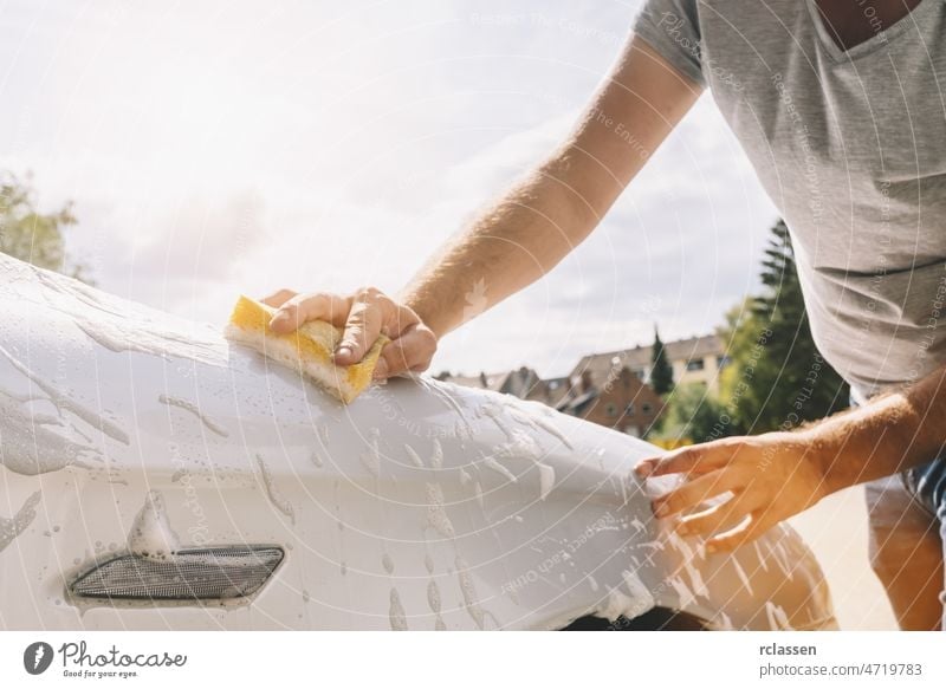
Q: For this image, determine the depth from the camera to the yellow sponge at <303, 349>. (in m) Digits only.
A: 1.22
